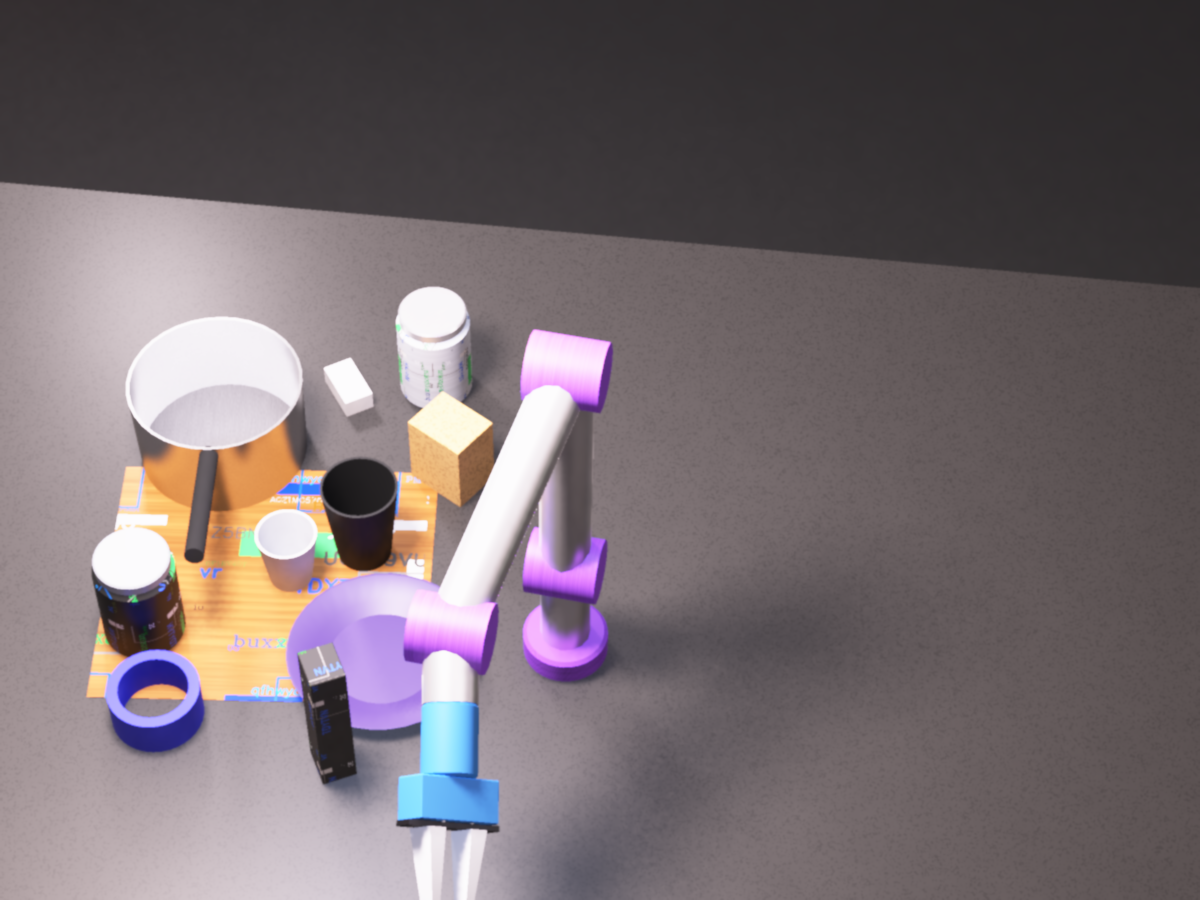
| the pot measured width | 0.2m |
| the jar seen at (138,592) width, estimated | 0.1m |
